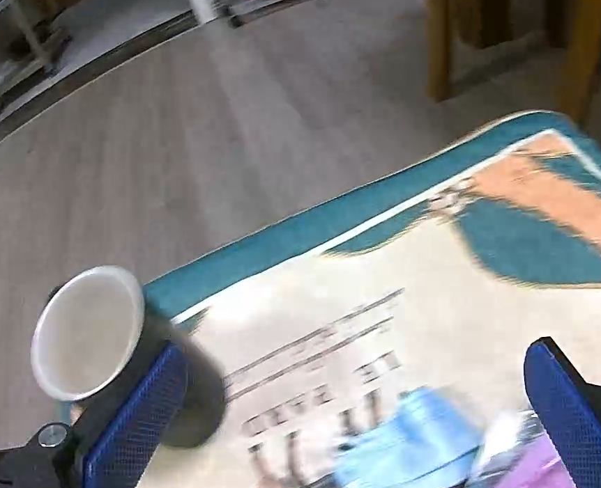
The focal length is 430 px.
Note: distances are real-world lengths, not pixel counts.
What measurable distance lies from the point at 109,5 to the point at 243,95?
2.02 metres

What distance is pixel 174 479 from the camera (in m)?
0.26

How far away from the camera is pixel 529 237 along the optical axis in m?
0.29

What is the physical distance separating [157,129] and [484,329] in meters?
0.94

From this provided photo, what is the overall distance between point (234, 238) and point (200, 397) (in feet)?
1.53

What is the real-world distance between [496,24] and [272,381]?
919 millimetres

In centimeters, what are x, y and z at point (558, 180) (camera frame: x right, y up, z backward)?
(21.4, 5.3, -31.0)

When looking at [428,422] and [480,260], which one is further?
[480,260]

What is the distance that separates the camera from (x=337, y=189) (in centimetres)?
71.0

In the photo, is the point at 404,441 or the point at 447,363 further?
the point at 447,363

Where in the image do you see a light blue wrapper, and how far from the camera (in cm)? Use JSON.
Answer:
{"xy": [406, 452], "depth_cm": 21.8}

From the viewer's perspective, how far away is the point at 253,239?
1.184ft

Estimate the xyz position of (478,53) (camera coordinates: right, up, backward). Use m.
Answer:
(0.400, 0.440, -0.857)

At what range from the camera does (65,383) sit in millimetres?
210

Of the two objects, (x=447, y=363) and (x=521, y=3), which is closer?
(x=447, y=363)

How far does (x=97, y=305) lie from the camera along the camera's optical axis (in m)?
0.23

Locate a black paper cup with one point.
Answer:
[130,351]

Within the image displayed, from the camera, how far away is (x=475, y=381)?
0.25 meters

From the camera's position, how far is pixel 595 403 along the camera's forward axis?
0.07m
